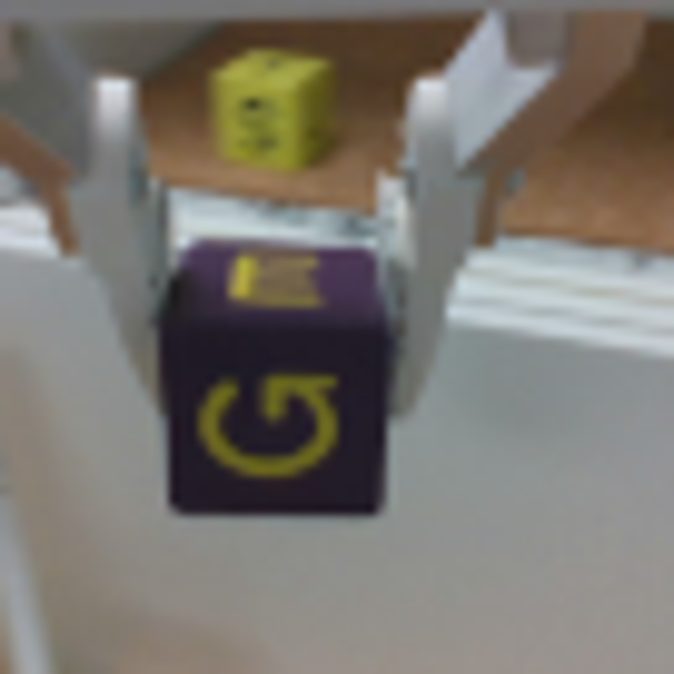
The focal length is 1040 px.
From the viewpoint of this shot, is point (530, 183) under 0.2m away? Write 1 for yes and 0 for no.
0

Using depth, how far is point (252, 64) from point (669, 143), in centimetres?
18.1cm

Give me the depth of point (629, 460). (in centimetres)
35.2cm

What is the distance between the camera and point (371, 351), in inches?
6.6in

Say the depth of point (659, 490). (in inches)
13.9in

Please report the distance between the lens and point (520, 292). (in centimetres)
35.3cm

